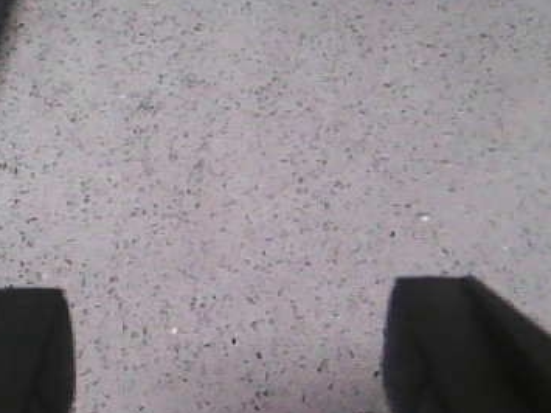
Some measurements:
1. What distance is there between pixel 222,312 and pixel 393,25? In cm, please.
15 centimetres
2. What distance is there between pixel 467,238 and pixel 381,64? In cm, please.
8 centimetres
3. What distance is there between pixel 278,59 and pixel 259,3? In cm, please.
3 centimetres
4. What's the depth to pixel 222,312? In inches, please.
11 inches
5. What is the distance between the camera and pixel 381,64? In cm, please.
34 centimetres
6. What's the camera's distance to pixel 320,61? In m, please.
0.34 metres
